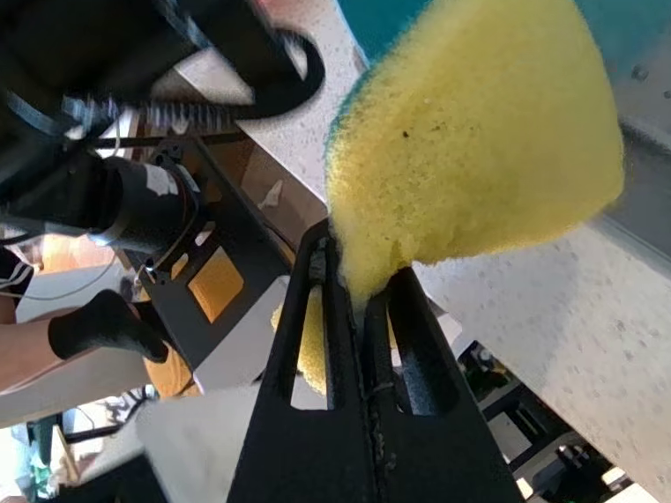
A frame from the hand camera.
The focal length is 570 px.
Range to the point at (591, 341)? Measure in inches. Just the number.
12.1
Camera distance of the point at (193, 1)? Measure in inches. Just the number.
5.9
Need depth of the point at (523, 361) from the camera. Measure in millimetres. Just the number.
335
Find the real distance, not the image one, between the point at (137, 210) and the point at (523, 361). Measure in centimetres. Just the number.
34.9
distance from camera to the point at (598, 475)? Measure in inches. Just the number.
40.3
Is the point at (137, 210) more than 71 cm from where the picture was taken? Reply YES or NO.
NO
